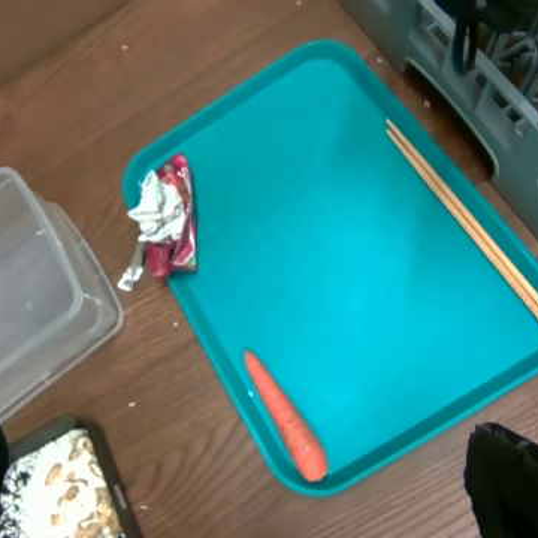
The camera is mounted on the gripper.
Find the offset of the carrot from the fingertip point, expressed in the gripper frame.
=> right 0.058 metres, down 0.252 metres, forward 0.241 metres
